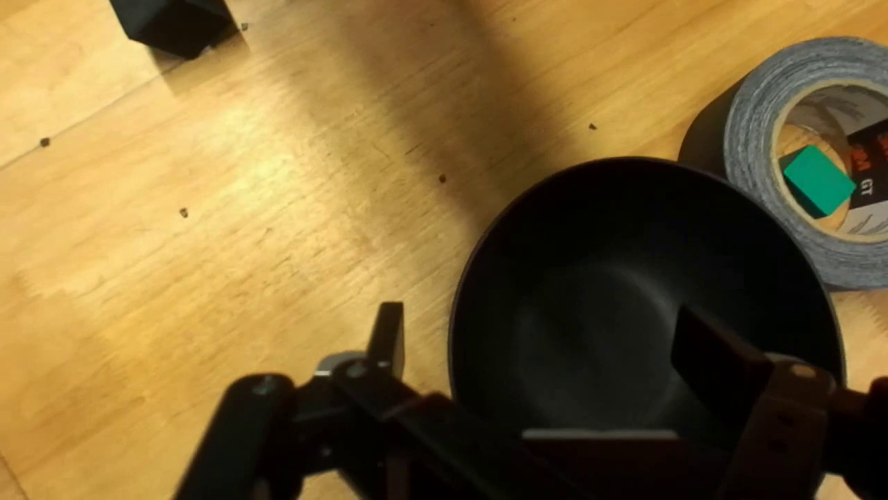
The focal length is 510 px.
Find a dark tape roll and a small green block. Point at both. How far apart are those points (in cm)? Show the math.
Dark tape roll: at (815, 89), depth ≈ 25.1 cm
Small green block: at (821, 186), depth ≈ 25.9 cm
Difference in the image plane ≈ 4.8 cm
Depth difference = 25.9 - 25.1 = 0.8 cm
Total distance = sqrt(difference in the image plane^2 + depth difference^2) = sqrt(4.8^2 + 0.8^2) = 4.9 cm
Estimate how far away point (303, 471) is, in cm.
11.5
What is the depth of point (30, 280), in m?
0.27
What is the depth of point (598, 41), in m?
0.30
